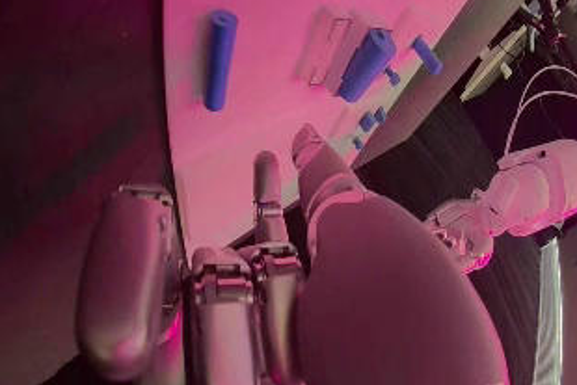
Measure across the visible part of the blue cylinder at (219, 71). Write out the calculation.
True span ≈ 4.8 cm
Endpoints: (216, 111), (225, 12)
Span in pixels = √((225 − 216)² + (111 − 12)²) = 99 px
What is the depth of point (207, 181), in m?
0.218
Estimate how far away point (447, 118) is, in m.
1.957
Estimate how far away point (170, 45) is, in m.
0.101
